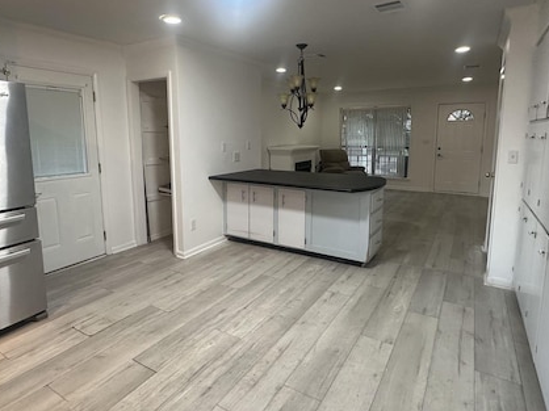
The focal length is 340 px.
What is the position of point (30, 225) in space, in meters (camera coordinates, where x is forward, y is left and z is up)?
(2.49, 1.84, -0.14)

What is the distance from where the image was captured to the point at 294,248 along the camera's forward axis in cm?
409

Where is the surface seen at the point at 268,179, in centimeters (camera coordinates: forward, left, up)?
(407, 8, 34)

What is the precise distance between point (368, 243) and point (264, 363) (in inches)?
73.0

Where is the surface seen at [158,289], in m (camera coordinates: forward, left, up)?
(3.15, 1.09, -0.76)

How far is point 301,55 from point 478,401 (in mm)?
3745

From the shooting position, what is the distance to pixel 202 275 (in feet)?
11.4

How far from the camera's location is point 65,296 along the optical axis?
3.02 metres

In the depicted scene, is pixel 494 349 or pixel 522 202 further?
pixel 522 202

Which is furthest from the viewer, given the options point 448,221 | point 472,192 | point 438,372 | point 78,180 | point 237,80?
point 472,192

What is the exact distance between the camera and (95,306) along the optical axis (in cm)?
284

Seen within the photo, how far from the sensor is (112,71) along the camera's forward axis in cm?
374

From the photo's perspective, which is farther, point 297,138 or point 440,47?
point 297,138

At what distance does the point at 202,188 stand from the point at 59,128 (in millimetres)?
1652

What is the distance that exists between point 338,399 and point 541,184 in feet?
5.92

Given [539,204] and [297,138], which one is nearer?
[539,204]

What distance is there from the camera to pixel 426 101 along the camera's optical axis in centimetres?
766

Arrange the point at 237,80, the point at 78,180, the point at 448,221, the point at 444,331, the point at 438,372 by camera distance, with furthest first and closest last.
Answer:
1. the point at 448,221
2. the point at 237,80
3. the point at 78,180
4. the point at 444,331
5. the point at 438,372

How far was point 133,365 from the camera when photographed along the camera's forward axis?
2.16 meters

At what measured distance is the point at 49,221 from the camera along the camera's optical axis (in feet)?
11.1

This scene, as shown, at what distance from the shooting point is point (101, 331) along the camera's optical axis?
251 cm

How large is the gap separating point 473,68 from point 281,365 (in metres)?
5.51

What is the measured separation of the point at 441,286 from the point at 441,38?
8.46 ft
